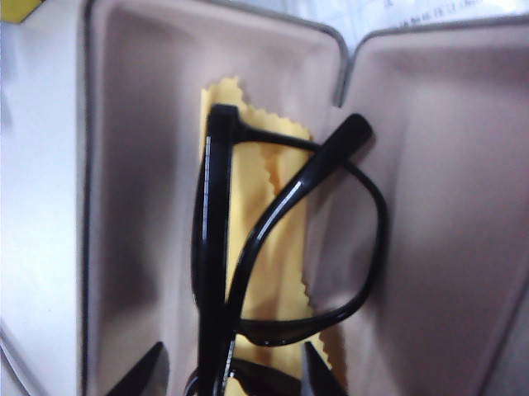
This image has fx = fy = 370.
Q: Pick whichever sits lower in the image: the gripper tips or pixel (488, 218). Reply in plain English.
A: In the image, the gripper tips appear lower than pixel (488, 218).
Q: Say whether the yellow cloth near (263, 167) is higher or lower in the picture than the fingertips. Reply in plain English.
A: In the picture, the yellow cloth near (263, 167) appears higher than the fingertips.
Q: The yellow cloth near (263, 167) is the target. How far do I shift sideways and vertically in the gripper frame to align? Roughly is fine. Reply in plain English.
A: Move the gripper 1 cm right and 3 cm up.
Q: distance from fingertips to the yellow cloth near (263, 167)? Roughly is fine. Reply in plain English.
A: My estimate: 5 cm.
